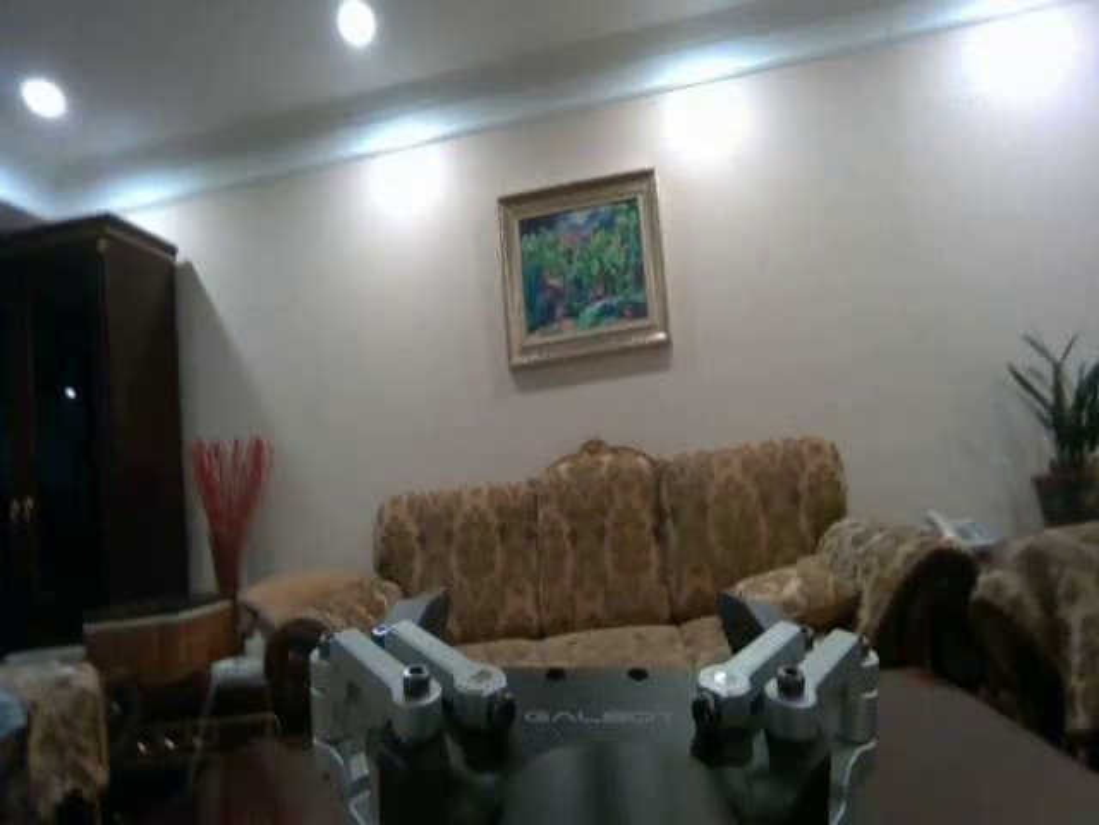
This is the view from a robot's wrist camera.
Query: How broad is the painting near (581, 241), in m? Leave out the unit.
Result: 0.782
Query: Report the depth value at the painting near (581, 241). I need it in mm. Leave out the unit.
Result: 2789
